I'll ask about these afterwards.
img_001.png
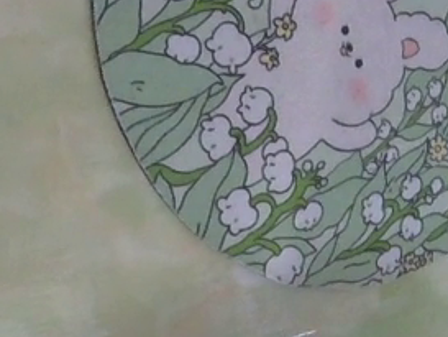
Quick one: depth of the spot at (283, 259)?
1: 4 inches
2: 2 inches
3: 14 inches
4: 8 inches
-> 4
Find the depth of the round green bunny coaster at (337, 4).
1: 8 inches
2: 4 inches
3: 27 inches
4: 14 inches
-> 1
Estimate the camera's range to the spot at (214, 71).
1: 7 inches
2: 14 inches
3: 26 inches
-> 1
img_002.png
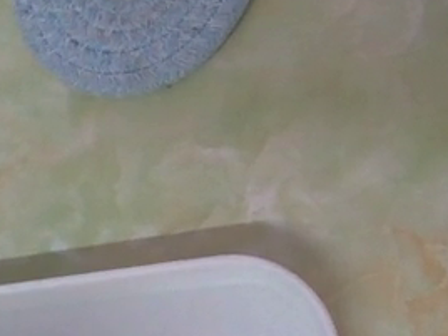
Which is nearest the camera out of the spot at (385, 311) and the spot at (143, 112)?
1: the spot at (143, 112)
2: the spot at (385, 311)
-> 2
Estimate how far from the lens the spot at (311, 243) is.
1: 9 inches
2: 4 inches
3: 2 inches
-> 1
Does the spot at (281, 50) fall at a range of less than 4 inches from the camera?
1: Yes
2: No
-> 2
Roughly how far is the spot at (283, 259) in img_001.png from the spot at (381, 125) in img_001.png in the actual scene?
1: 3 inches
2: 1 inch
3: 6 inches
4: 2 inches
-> 4
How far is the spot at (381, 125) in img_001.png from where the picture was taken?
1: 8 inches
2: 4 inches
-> 1
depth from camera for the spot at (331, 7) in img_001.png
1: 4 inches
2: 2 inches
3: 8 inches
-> 3
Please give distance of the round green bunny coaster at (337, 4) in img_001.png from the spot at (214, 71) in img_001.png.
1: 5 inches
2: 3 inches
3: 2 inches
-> 3
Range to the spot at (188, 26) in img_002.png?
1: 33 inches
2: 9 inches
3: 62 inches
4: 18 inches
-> 2
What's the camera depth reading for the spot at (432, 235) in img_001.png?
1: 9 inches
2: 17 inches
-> 1
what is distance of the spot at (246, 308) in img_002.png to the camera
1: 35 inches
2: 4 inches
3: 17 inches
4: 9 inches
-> 4
